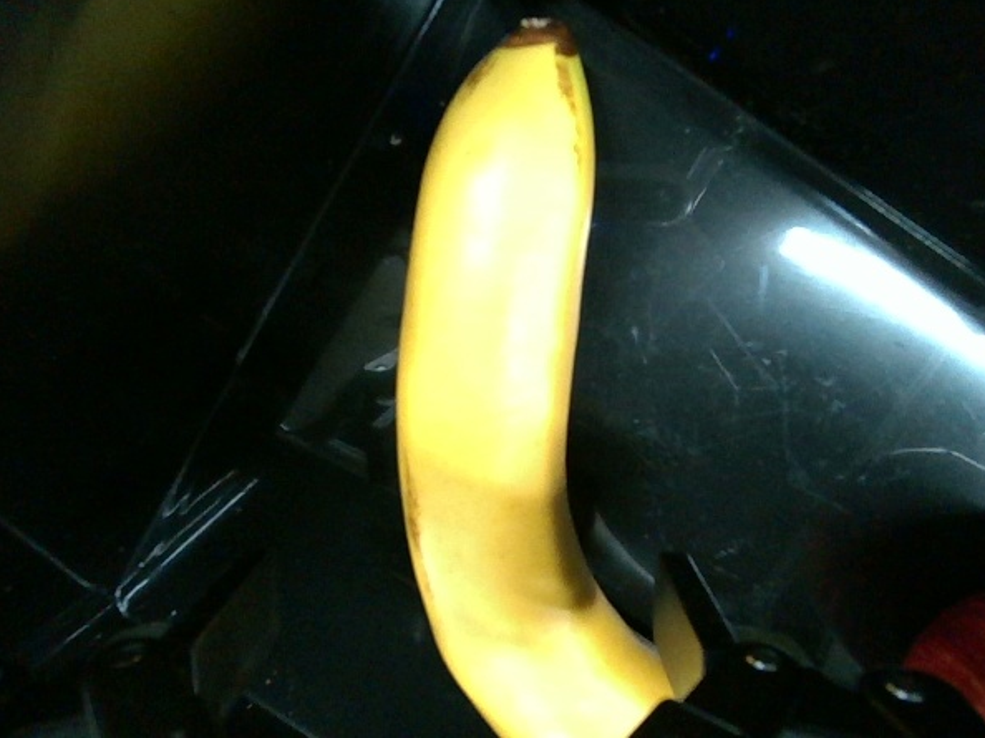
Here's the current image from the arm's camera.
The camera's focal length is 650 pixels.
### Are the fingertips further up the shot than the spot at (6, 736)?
yes

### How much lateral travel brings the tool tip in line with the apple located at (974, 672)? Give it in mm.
right 112 mm

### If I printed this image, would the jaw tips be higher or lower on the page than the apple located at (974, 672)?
higher

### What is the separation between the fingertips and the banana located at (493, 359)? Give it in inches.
around 2.9 in

